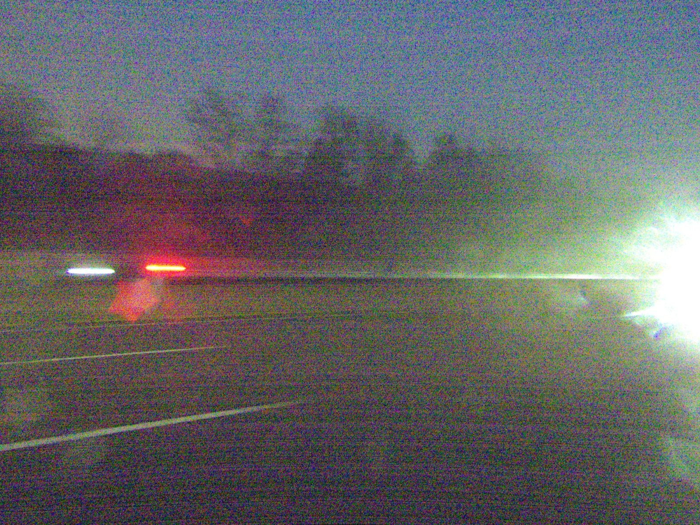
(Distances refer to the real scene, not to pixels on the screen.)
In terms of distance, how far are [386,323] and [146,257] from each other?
92.7ft

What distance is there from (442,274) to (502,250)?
44.0m

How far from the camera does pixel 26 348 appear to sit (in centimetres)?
756

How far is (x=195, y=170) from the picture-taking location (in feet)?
159

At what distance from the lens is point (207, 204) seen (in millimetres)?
42383

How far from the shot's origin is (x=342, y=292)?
15.5 m

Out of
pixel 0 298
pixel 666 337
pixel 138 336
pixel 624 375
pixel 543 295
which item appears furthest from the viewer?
pixel 543 295

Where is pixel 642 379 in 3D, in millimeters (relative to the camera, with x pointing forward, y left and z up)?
(5922, -3998, -1546)

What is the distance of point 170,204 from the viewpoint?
40699 millimetres

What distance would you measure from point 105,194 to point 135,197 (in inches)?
129

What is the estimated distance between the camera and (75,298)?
37.0 feet

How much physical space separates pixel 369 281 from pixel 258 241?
1083 inches

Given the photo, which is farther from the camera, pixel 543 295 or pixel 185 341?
pixel 543 295

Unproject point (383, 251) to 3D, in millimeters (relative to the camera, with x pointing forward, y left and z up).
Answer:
(49575, -3779, 1194)

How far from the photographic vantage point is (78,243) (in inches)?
1319

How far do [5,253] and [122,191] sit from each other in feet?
39.6

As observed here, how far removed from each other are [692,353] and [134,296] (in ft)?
42.6

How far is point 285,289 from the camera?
14369 mm

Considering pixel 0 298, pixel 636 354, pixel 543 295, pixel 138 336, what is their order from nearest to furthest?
1. pixel 636 354
2. pixel 138 336
3. pixel 0 298
4. pixel 543 295

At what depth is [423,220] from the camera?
180 feet

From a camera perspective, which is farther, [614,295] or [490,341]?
[614,295]

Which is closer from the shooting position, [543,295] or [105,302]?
[105,302]

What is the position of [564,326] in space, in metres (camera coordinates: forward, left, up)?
(11.02, -5.47, -1.57)
